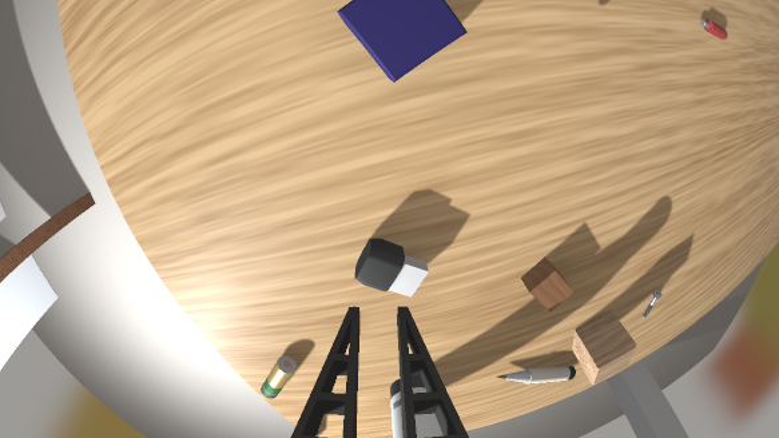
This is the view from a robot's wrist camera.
To point right at the battery, I need to shift 8.9 cm to the left and 15.5 cm down.
Depth-wise, along the approach, pixel [318, 143] lies in front of the fingers by 7.9 cm.
From the fingertips, the distance to the marker at [541, 374] comes to 26.4 cm.
Only counting the approach direction, the plug at [389, 269] is forward of the fingertip plane by 5.4 cm.
Relative to the gripper, the block at [603, 346] is on the right.
From the end effector fingertips to the block at [547, 285] it is 14.3 cm.
